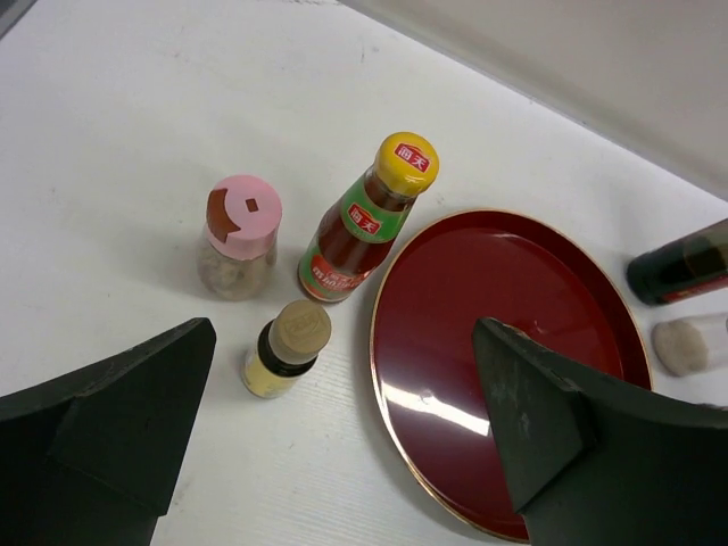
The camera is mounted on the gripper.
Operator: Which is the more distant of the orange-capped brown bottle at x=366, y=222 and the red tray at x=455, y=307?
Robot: red tray
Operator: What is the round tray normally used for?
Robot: Holding or serving items.
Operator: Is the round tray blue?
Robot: No, it's dark red.
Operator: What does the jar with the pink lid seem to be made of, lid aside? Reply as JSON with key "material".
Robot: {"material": "clear glass or plastic"}
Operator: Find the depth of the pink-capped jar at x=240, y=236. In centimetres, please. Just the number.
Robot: 27.3
